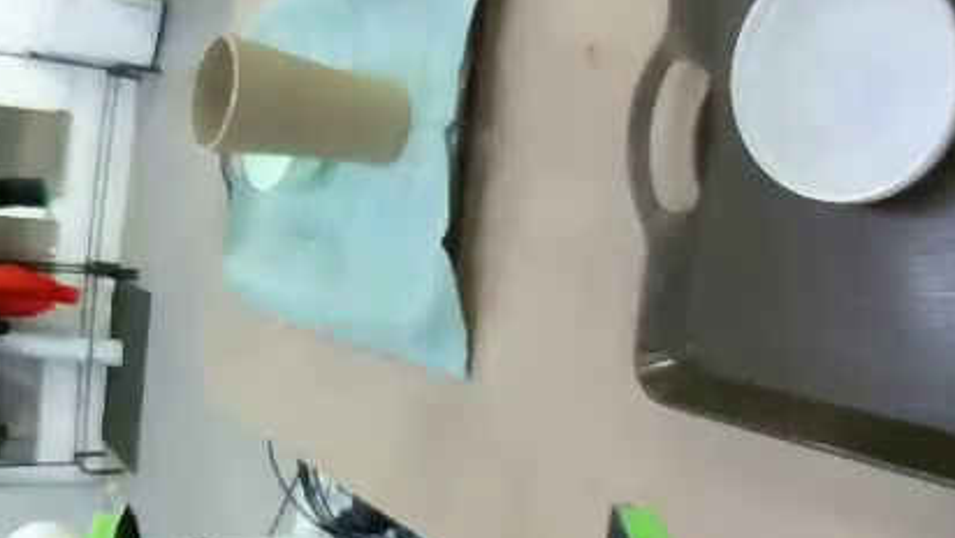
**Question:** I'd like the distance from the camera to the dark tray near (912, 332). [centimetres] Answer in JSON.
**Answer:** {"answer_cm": 32.2}

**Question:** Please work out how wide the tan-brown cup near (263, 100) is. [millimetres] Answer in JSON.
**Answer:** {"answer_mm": 72}

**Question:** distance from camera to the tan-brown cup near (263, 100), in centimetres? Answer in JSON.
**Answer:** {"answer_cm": 56.8}

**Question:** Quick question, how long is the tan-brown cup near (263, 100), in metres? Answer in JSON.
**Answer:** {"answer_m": 0.168}

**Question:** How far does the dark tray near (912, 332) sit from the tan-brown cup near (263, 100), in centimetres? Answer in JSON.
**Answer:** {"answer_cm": 43.0}

